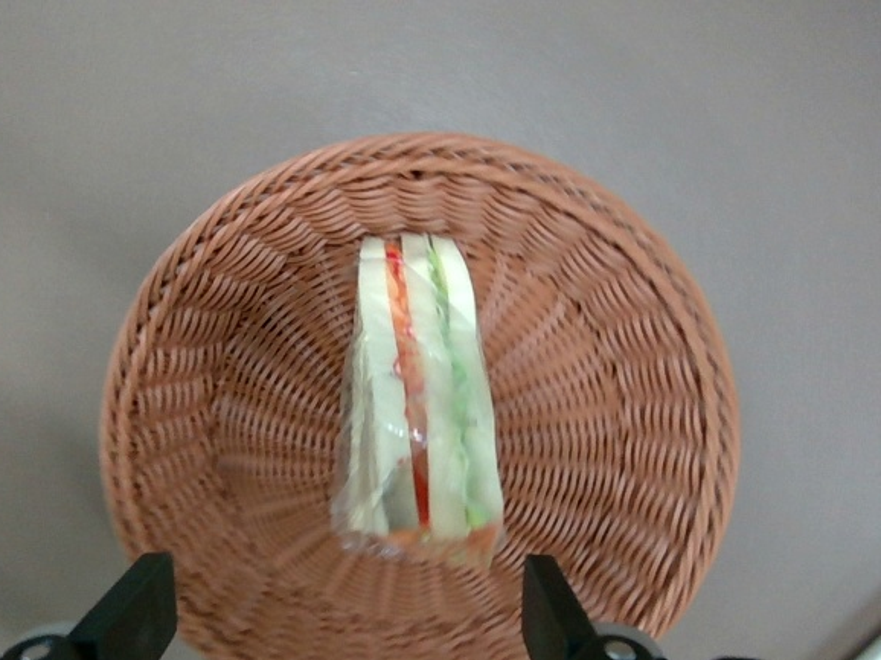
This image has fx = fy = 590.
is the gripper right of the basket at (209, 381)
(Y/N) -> Y
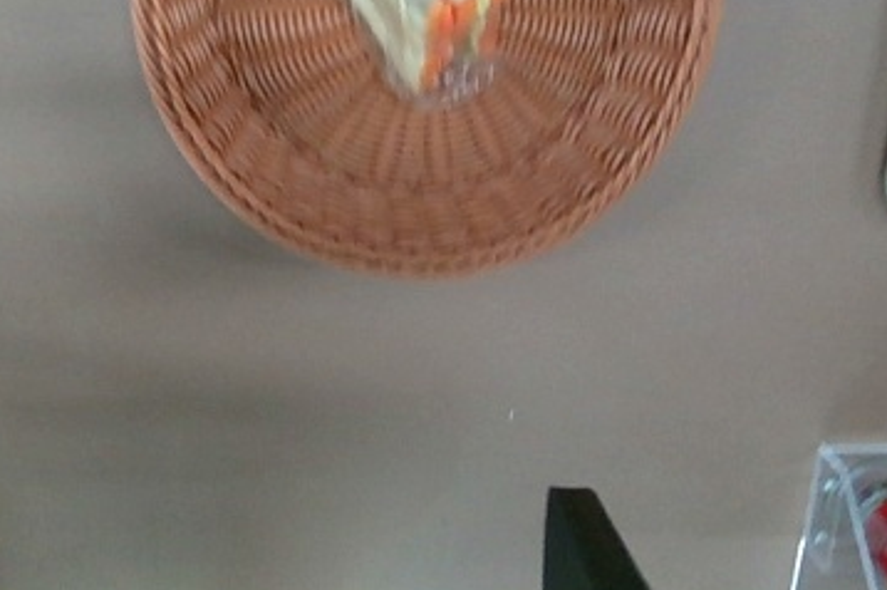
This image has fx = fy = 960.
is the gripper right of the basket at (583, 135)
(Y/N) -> N
